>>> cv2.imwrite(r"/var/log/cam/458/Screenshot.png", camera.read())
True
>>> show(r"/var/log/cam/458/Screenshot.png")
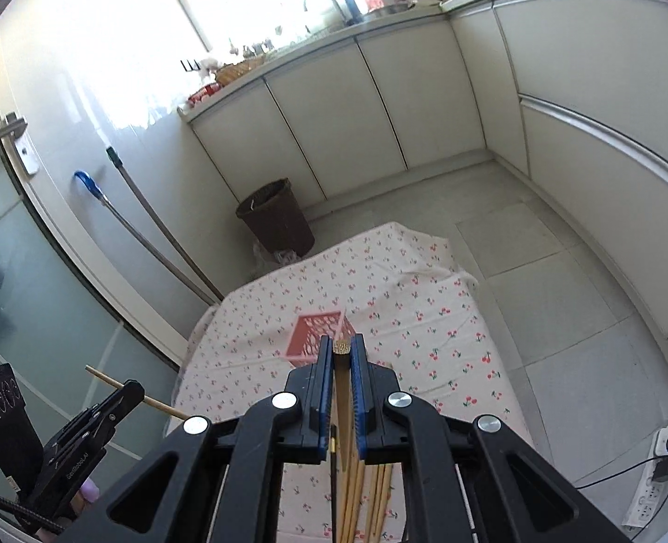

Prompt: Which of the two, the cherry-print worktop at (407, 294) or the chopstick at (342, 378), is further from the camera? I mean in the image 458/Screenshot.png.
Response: The cherry-print worktop

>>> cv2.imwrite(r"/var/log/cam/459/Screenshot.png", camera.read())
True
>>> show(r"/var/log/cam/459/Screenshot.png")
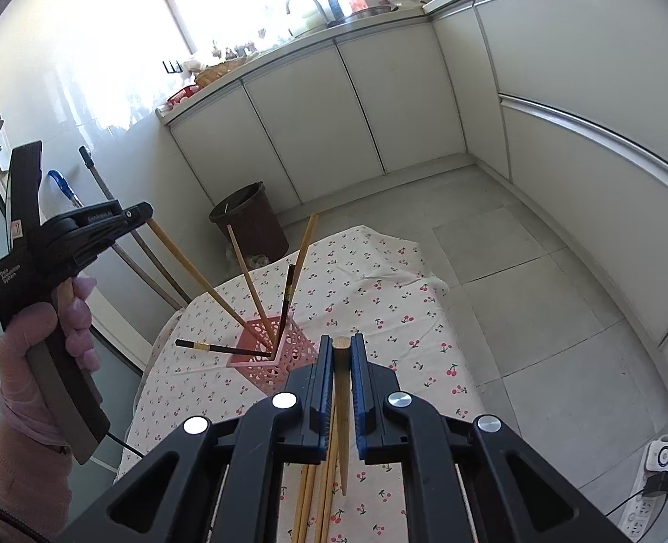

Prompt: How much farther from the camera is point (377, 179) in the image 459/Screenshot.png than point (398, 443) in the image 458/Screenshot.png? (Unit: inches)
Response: 46.9 in

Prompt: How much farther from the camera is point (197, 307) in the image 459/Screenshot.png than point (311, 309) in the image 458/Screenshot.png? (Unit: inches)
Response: 4.0 in

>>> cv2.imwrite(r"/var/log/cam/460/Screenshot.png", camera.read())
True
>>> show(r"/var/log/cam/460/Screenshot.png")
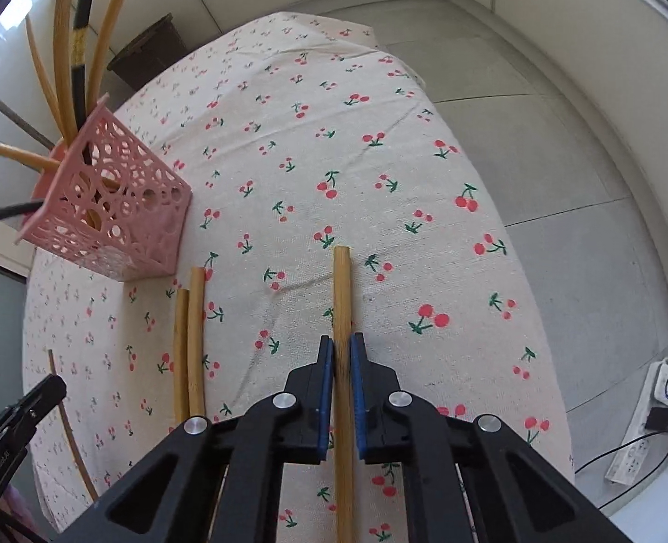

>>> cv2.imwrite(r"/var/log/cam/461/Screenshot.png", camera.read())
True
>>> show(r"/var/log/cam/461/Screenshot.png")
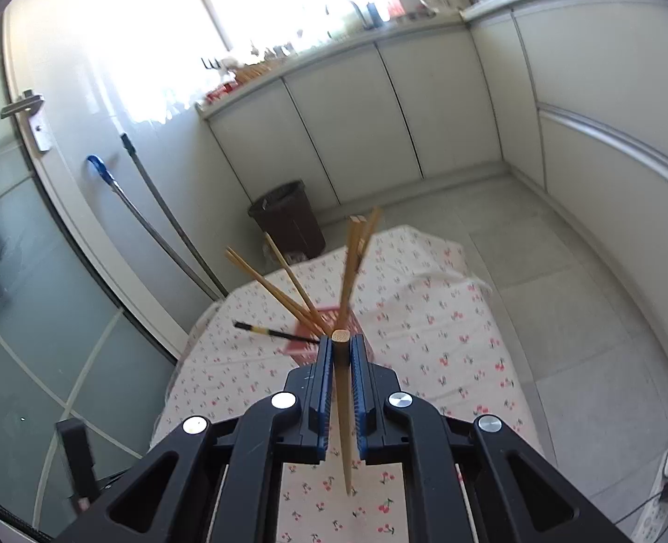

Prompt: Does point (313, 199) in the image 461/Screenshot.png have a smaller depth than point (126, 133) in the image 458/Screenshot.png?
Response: No

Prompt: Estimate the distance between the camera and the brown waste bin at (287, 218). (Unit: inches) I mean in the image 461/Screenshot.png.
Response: 42.7 in

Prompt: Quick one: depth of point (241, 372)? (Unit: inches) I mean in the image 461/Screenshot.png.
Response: 19.0 in

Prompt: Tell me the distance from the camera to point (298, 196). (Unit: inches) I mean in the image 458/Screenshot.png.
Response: 52.4 in

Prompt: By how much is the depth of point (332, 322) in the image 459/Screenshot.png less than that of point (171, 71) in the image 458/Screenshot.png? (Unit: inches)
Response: 20.9 in

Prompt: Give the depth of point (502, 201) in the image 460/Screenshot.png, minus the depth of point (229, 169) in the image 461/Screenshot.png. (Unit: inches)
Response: -33.1 in

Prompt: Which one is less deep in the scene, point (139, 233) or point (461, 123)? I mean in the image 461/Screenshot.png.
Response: Point (139, 233)

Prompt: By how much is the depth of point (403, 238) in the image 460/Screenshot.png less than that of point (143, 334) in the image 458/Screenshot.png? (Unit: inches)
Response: 15.9 in

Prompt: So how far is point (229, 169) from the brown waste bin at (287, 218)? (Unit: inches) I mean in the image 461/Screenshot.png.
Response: 17.5 in

